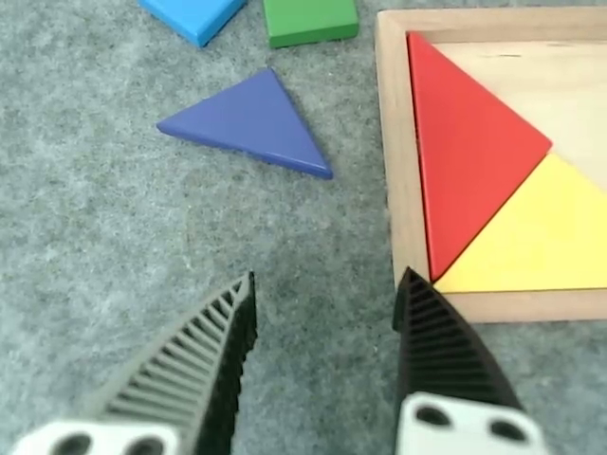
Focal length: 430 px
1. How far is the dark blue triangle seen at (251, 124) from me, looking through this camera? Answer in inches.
5
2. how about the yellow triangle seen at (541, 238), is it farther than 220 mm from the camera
No
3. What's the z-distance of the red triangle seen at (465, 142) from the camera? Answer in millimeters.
133
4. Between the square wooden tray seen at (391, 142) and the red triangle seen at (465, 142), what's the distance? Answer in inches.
1
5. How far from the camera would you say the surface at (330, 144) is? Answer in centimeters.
13
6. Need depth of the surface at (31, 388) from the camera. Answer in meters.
0.12
